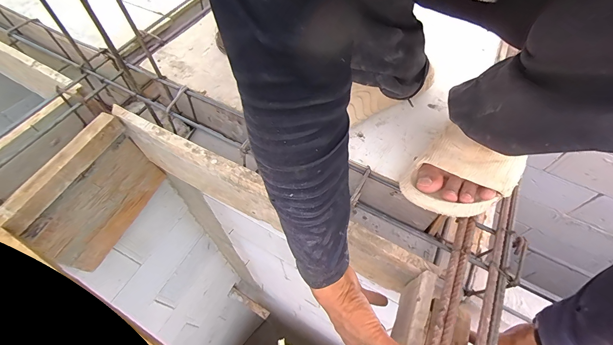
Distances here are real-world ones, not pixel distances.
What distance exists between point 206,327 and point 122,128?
143.3cm

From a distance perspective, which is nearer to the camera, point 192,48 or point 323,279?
point 323,279

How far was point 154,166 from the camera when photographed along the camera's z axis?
740 mm

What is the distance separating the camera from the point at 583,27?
191mm

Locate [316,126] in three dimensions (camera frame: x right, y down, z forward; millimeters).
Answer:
(8, -37, 237)

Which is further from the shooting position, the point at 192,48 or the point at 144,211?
the point at 144,211

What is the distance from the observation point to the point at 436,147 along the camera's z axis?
0.423 meters

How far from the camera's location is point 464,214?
393mm

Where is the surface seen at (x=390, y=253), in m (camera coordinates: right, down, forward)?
(0.118, 0.114, 0.417)

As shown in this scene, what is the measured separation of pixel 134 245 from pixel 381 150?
0.712 meters

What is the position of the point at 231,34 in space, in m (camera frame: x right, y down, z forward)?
(-0.049, -0.090, 0.195)

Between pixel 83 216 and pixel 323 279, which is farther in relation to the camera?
pixel 83 216

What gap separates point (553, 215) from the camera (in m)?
1.497

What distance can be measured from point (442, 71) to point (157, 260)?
99.0cm

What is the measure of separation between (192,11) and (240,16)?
69.9 cm

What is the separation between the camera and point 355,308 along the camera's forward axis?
1.090 feet

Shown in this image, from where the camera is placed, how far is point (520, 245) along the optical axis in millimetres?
390

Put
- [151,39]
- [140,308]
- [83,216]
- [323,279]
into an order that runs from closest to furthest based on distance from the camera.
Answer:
[323,279], [83,216], [151,39], [140,308]

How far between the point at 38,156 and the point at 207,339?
5.004 feet

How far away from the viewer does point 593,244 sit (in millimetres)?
1384

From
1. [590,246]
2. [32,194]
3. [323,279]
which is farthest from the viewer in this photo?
[590,246]

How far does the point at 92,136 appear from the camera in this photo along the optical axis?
1.765 ft

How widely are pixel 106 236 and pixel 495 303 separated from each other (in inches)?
29.90
